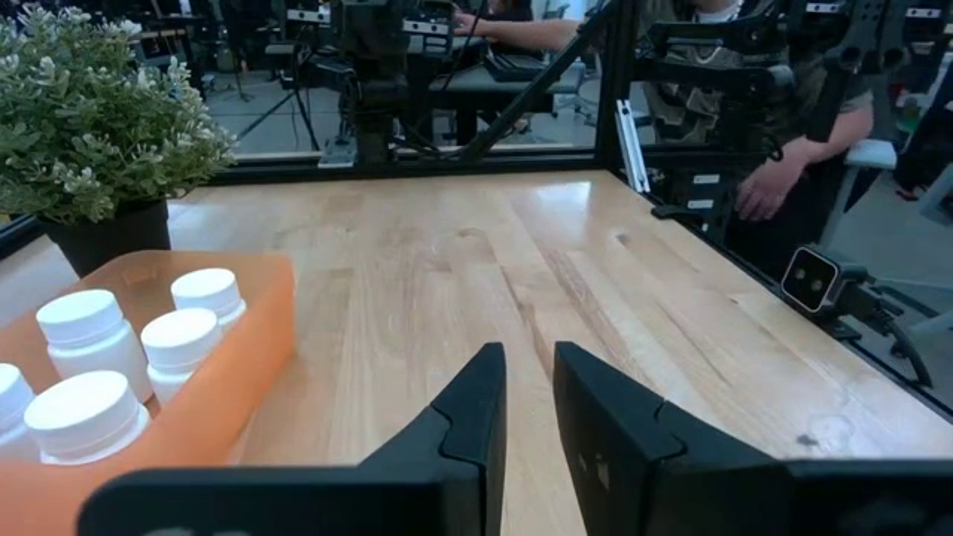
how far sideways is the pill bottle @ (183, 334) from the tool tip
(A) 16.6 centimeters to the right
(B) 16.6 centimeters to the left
B
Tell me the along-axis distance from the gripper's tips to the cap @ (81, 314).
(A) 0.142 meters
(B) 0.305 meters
A
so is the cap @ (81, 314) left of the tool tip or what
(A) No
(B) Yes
B
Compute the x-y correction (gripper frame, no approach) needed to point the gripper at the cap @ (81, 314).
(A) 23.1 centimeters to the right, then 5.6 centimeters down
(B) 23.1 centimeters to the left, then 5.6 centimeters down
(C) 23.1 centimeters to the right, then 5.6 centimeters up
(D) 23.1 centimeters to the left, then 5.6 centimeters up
B
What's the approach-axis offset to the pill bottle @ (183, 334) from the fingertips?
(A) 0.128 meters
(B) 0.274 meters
A
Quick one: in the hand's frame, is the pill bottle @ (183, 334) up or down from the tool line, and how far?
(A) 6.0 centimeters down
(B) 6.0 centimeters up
A
